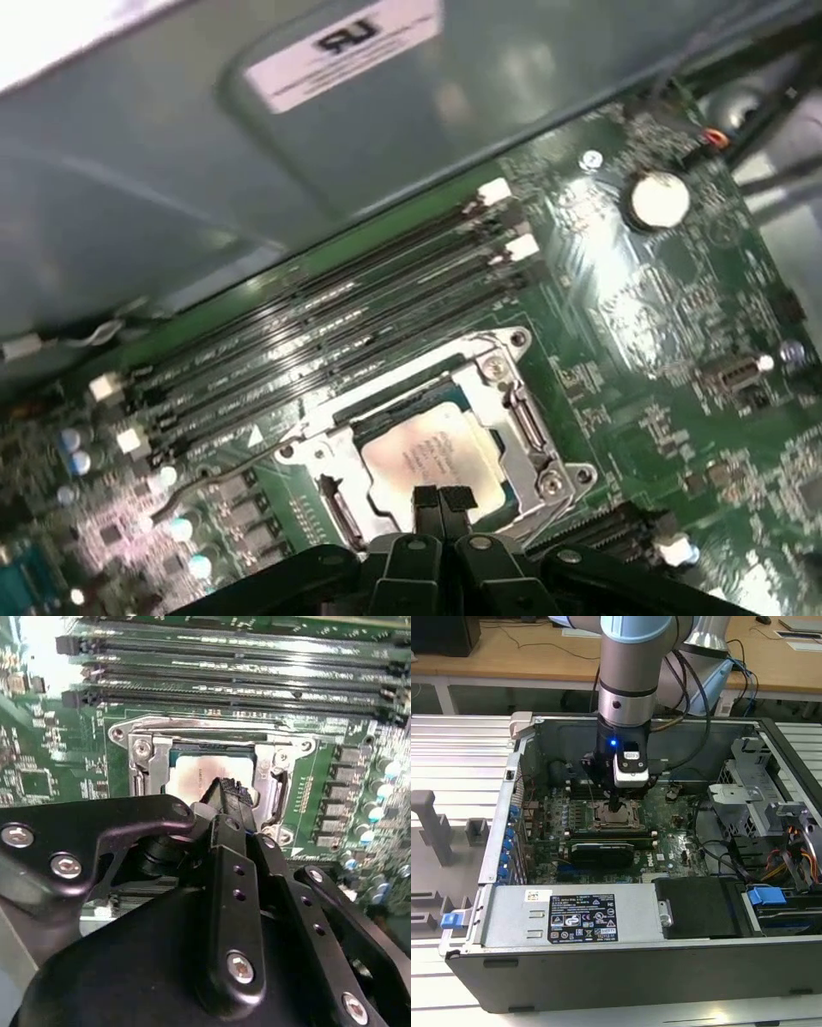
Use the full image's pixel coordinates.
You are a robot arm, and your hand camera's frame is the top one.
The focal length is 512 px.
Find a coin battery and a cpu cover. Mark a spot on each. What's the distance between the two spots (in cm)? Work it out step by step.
Coin battery: pixel (661, 198), depth ≈ 17.8 cm
Cpu cover: pixel (520, 414), depth ≈ 18.0 cm
Gap across the image ≈ 9.1 cm
Depth gap = 18.0 - 17.8 = 0.2 cm
Straight-line distance = sqrt(gap across the image^2 + depth gap^2) = sqrt(9.1^2 + 0.2^2) = 9.1 cm
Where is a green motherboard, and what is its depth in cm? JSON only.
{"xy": [642, 333], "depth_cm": 18.5}
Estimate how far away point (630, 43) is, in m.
0.138
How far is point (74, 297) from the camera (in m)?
0.134
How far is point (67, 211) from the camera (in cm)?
8.7
